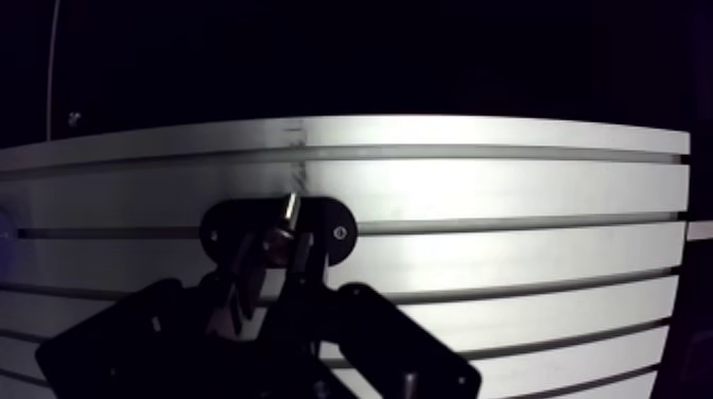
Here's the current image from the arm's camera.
**Question:** Compute the depth of the point at (x=211, y=205) in camera coordinates. A rough figure will do.
**Answer:** The point at (x=211, y=205) sits about 26 cm away.

**Question:** What depth would a depth sensor at the camera report for the point at (x=297, y=160)? A rough figure will do.
**Answer:** The camera is 26 cm from the point at (x=297, y=160).

**Question:** Check: the point at (x=294, y=157) nearer than 60 cm to camera? Reply YES or NO.
**Answer:** YES.

**Question:** How far off is the point at (x=521, y=194) from whoever took this picture? A rough figure will do.
**Answer:** Depth: 27 cm.

**Question:** The point at (x=294, y=157) from the point at (x=58, y=142), distance? A rough figure will do.
**Answer:** Somewhere around 19 cm.

**Question:** what is distance of the point at (x=551, y=189) to the camera
A rough figure will do.
**Answer:** I'd say 27 cm.

**Question:** Along the viewing direction, how far away is the point at (x=5, y=218)? A rough figure will do.
**Answer:** About 26 cm from the camera.

